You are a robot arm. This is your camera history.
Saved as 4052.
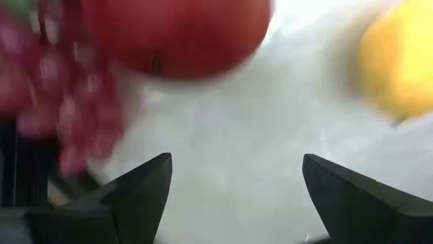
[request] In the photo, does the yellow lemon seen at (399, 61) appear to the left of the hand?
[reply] no
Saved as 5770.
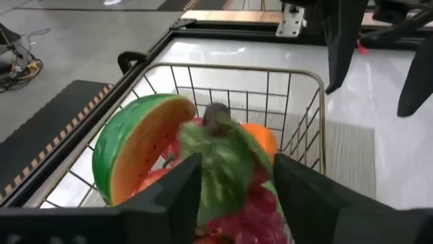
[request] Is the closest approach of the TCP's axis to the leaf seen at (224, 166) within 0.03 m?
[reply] yes
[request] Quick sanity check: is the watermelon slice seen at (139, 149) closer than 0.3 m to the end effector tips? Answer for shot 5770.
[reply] yes
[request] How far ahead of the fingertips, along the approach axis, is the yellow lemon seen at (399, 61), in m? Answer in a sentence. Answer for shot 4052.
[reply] The approach-axis offset between the TCP and the yellow lemon seen at (399, 61) is 0.042 m.
